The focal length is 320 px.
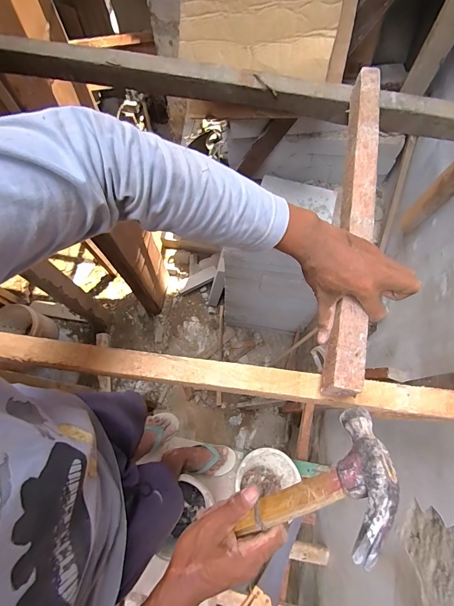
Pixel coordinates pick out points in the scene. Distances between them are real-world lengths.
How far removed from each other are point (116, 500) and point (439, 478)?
0.642 meters

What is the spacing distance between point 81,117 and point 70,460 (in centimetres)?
30.2

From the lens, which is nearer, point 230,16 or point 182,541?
point 182,541

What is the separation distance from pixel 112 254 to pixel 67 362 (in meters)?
2.038

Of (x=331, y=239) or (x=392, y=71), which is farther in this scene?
(x=392, y=71)

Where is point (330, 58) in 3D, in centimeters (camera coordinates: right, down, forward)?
(23.9, -56.7, 75.4)

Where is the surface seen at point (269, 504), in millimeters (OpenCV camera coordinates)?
(44, 213, 338)

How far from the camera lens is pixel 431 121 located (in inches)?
24.41

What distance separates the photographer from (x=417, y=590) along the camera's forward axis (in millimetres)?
669

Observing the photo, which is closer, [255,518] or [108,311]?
[255,518]

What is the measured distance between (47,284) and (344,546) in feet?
6.333

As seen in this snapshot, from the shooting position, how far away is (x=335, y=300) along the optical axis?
406mm

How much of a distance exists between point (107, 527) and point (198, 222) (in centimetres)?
42.1

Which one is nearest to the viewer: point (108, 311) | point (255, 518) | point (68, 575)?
point (68, 575)

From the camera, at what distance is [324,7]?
0.708 m

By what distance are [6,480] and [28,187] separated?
20.3 cm

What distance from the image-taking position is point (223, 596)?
3.771 feet

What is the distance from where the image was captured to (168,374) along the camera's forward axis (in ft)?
1.417

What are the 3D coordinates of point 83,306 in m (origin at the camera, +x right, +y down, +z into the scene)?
(-0.946, 0.027, 2.135)

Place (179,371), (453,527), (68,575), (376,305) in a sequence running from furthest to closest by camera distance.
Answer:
(453,527) > (179,371) > (376,305) > (68,575)

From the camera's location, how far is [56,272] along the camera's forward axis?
6.409ft

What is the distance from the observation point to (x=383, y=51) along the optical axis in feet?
4.241

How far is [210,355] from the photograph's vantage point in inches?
105.09
